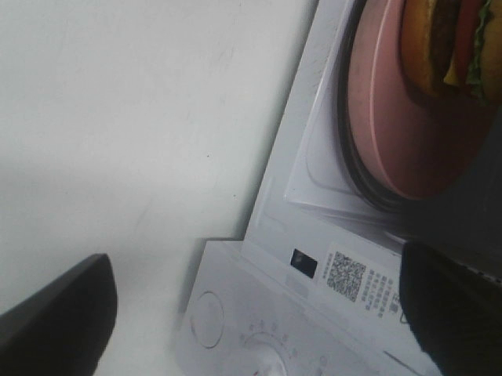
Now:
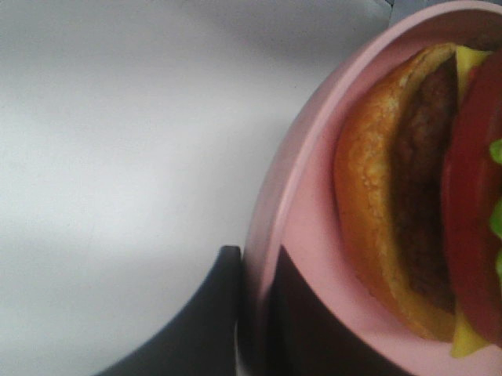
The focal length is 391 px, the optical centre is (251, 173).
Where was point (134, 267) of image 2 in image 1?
[104, 67]
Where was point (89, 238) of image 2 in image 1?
[61, 27]
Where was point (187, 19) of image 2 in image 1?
out of view
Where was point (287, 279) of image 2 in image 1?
on the gripper
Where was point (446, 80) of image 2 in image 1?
out of view
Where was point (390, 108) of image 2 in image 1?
out of view
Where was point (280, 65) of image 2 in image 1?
out of view
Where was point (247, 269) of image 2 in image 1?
on the gripper
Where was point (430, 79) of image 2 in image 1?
out of view
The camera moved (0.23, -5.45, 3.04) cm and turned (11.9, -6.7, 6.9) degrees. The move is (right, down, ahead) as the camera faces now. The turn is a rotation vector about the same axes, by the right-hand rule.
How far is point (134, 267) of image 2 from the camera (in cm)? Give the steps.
Match in image 1: (104, 67)
Lens distortion: small
Without the rotation = (104, 67) rotated by (-11.9, 6.7, -6.9) degrees = (152, 167)
Disparity in y = 167 - 267 = -100 px
Pixels from centre = 167 - 173 = -6 px
Depth = (focal length * move down - pixels from centre * move ahead) / disparity = (391 * (-5.45) - (-6) * 3.04) / (-100) = (-2130.95 - (-18.24)) / (-100) = -2112.71 / (-100) = 21.1 cm
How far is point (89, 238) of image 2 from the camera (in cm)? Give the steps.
Match in image 1: (61, 27)
Lens distortion: small
Without the rotation = (61, 27) rotated by (-11.9, 6.7, -6.9) degrees = (112, 137)
Disparity in y = 137 - 238 = -101 px
Pixels from centre = 137 - 173 = -36 px
Depth = (focal length * move down - pixels from centre * move ahead) / disparity = (391 * (-5.45) - (-36) * 3.04) / (-101) = (-2130.95 - (-109.44)) / (-101) = -2021.51 / (-101) = 20.0 cm
